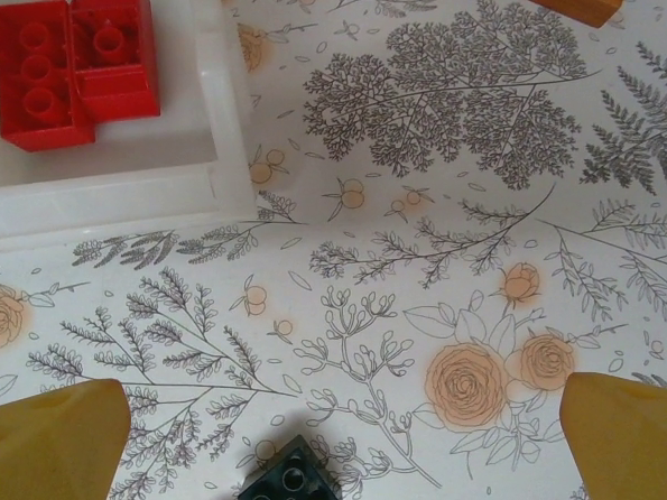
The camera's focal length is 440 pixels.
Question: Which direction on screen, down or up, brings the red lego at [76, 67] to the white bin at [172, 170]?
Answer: down

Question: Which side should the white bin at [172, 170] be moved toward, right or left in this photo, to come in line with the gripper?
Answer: right

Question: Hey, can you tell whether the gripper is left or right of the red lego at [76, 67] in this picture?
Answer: right

